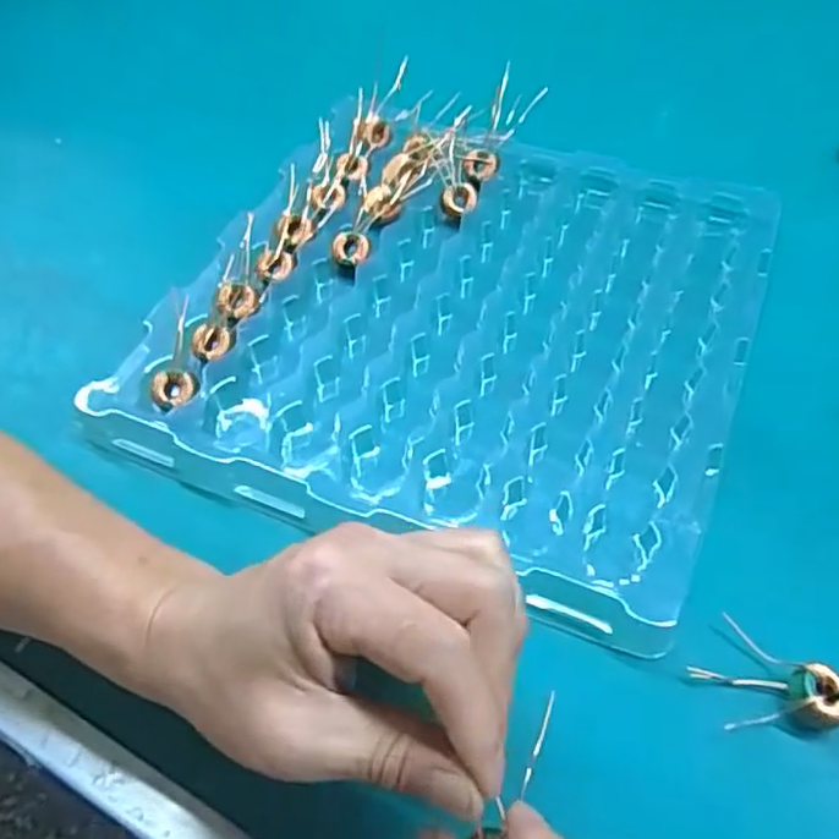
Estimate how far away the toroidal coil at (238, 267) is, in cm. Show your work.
Endpoints: (247, 214), (247, 317)
Actual span ≈ 5.6 cm
Apparent span = 317 − 214 = 103 px
Focal length ≈ 770 px
Distance = focal length × actual span ÷ apparent span = 770 × 5.6 ÷ 103 = 41.9 cm
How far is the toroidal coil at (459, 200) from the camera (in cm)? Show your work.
Endpoints: (440, 200), (477, 200)
Actual span ≈ 2.2 cm
Apparent span = 477 − 440 = 37 px
Distance = focal length × actual span ÷ apparent span = 770 × 2.2 ÷ 37 = 45.8 cm
